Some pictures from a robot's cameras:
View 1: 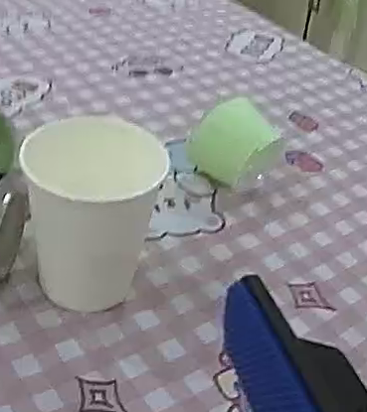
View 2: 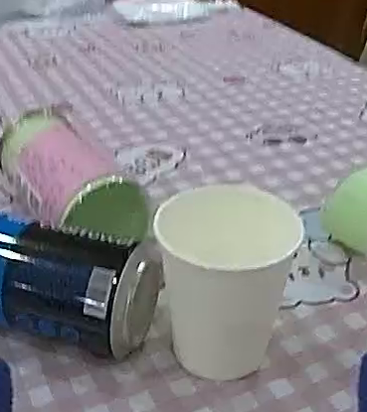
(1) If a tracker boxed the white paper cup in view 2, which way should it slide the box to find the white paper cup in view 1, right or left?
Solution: left
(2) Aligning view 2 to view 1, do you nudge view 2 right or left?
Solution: left
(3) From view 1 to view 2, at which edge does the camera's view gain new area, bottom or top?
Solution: top
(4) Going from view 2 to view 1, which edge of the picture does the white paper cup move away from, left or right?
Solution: right
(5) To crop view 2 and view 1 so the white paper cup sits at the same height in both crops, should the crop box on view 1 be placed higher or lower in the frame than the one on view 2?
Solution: higher
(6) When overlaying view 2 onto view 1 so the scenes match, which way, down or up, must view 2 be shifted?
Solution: up
